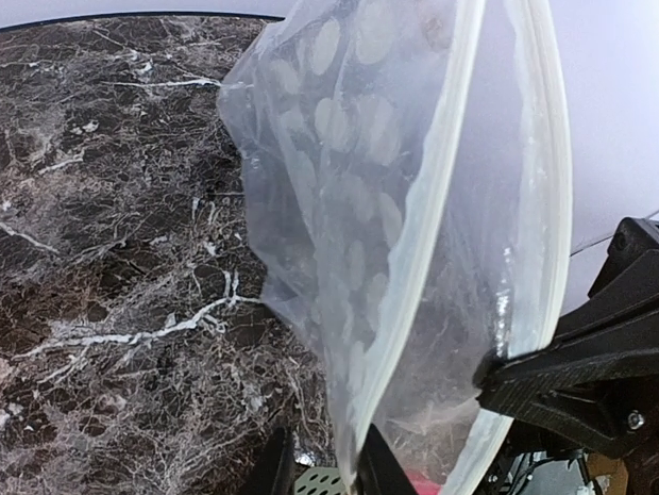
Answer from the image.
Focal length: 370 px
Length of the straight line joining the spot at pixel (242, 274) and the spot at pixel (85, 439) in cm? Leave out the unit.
19

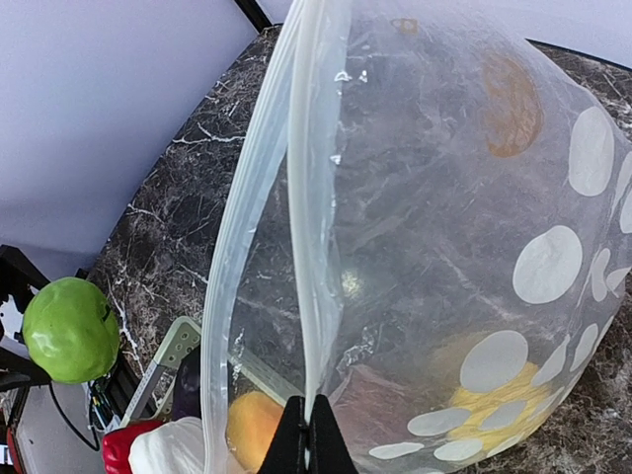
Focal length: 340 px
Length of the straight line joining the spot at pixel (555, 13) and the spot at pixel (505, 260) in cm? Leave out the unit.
43

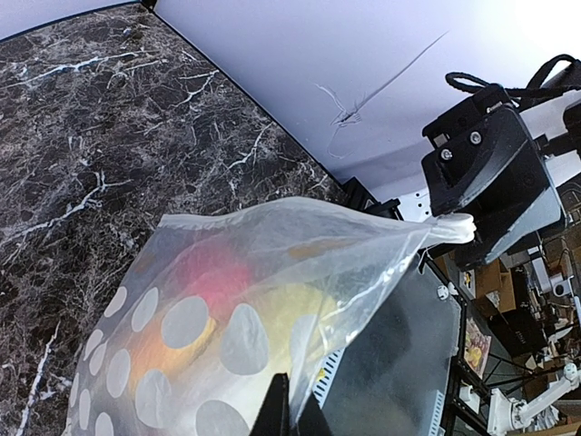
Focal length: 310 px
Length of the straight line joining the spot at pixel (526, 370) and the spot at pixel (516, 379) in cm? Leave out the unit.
25

